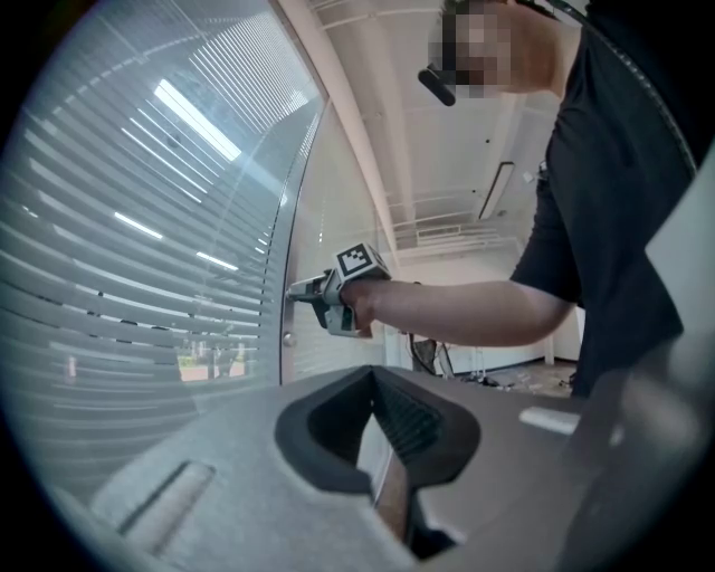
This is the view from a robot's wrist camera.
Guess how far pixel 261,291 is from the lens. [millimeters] roughly 295 mm
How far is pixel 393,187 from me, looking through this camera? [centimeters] roughly 262.0 cm
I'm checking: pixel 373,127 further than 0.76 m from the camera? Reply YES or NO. YES
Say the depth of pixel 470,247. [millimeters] roughly 2934 mm
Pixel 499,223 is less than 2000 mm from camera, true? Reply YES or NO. NO
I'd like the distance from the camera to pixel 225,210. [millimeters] roughly 235 mm
